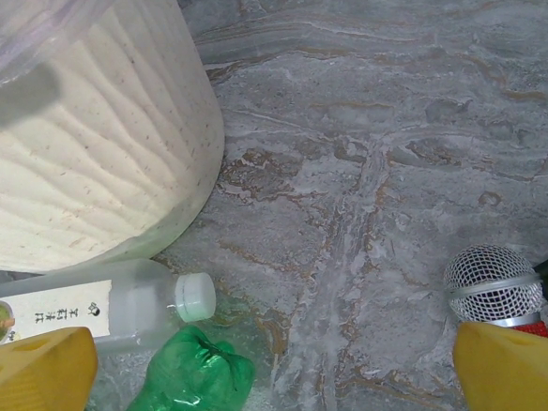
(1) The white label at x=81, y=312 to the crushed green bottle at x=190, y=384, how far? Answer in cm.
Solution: 8.2
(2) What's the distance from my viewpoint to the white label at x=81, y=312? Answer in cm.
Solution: 22.1
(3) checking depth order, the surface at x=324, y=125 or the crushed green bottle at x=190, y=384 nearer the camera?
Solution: crushed green bottle at x=190, y=384
